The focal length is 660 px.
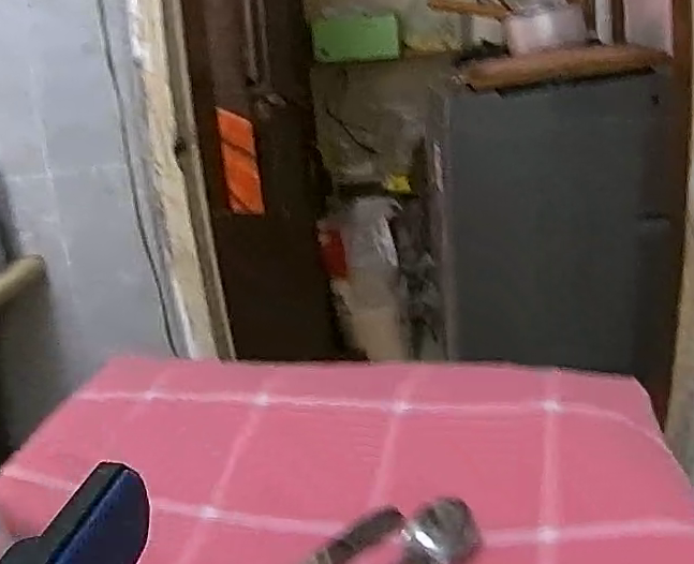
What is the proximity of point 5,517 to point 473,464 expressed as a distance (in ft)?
1.07

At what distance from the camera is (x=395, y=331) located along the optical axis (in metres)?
1.84

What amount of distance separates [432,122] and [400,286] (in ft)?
2.08

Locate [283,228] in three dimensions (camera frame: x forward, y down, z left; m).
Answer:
(1.635, -0.131, 0.157)

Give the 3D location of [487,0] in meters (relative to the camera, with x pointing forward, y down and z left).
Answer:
(1.373, -0.636, -0.305)

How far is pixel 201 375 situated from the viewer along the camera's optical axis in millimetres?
528

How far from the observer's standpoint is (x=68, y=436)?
483mm

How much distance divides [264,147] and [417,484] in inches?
50.77

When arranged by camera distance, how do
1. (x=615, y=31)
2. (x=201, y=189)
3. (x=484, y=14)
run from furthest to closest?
(x=615, y=31), (x=484, y=14), (x=201, y=189)

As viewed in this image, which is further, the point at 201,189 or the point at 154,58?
the point at 201,189

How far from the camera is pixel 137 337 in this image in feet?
3.07

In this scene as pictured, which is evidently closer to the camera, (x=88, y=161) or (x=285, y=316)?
(x=88, y=161)

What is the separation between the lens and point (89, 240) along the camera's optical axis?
885mm

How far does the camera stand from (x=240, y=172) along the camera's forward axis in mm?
1624

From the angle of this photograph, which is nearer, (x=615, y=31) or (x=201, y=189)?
(x=201, y=189)

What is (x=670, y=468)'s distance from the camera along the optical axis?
36.0cm

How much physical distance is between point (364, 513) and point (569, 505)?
4.69 inches

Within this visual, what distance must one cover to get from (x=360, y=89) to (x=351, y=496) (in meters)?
1.79

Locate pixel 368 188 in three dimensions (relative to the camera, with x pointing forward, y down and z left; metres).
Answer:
(2.073, -0.295, -0.066)

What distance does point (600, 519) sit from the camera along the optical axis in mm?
327

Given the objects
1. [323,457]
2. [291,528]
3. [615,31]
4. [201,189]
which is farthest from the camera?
[615,31]

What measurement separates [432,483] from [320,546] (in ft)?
0.26

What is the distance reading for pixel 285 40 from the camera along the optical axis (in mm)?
1557
